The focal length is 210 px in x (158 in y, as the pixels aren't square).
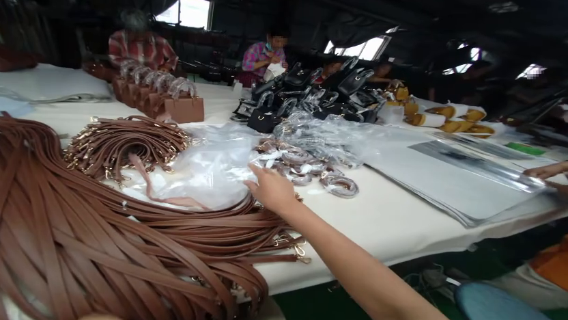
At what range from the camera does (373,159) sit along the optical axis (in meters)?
0.98

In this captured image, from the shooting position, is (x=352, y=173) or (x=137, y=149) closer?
(x=137, y=149)

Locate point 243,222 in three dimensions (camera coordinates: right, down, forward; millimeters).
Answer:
(-79, 157, 406)

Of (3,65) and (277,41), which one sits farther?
(277,41)

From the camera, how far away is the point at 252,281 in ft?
1.19

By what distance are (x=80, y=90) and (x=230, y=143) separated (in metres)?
0.93

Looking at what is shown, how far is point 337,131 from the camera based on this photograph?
831 millimetres

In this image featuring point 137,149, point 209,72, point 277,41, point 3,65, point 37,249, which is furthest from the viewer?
point 209,72

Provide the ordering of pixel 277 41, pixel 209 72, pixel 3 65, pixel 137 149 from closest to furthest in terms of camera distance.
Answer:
pixel 137 149 < pixel 3 65 < pixel 277 41 < pixel 209 72

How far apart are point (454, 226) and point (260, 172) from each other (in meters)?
0.64

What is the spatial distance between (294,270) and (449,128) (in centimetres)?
220.6

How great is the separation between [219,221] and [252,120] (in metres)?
0.65

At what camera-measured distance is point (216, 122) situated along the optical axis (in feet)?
3.02

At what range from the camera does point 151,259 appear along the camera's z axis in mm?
297

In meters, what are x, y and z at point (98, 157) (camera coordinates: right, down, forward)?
(-0.455, -0.008, 0.440)

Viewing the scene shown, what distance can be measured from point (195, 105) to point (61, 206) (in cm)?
66.2

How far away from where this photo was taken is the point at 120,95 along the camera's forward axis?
882 millimetres

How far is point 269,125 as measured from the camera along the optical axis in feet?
3.00

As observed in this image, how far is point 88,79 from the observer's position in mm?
974

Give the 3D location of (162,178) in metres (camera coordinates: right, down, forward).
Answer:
(-0.317, 0.064, 0.503)

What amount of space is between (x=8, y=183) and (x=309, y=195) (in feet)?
2.31

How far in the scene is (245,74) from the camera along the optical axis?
1839 millimetres

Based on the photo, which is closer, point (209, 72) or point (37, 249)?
point (37, 249)
